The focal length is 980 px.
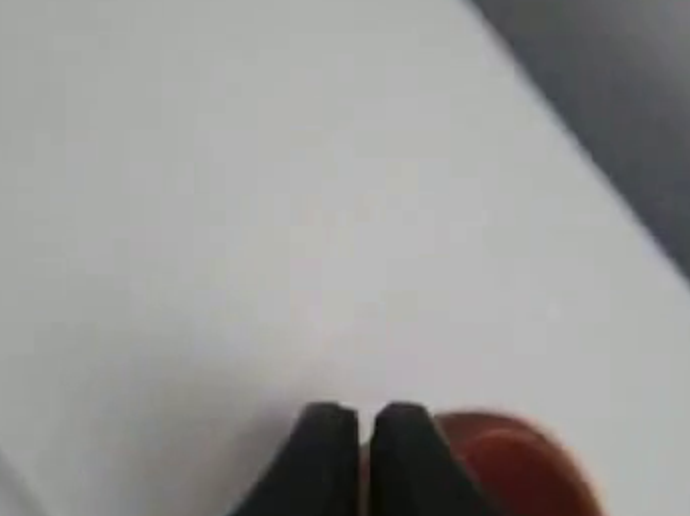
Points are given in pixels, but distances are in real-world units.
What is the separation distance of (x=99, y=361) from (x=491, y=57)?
32.4 centimetres

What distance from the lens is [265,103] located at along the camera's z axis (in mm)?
487

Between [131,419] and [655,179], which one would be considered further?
[655,179]

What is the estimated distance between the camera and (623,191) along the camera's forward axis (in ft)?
2.358

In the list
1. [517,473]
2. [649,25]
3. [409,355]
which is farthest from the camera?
[649,25]

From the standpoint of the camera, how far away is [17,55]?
1.384 feet

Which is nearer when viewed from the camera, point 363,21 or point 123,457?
point 123,457

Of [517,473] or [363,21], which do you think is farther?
[363,21]

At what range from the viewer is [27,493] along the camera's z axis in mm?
361

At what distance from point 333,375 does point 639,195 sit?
1.168ft

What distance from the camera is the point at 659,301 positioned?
0.604m

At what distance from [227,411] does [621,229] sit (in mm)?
306

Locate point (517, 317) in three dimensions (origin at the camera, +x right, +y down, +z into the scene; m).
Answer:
(0.093, 0.032, 0.530)

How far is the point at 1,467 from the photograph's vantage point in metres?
0.359

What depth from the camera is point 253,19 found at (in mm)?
502

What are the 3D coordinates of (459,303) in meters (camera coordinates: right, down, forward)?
(0.059, 0.023, 0.511)

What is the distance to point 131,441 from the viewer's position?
0.390 metres

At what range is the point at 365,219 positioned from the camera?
0.496 m

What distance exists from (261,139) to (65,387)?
15.9 cm

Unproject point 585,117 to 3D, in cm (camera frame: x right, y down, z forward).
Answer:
(17.0, -10.0, 69.6)

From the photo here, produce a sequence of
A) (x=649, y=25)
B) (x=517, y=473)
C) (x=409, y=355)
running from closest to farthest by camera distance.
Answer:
1. (x=517, y=473)
2. (x=409, y=355)
3. (x=649, y=25)

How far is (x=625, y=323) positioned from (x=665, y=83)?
17.5 centimetres
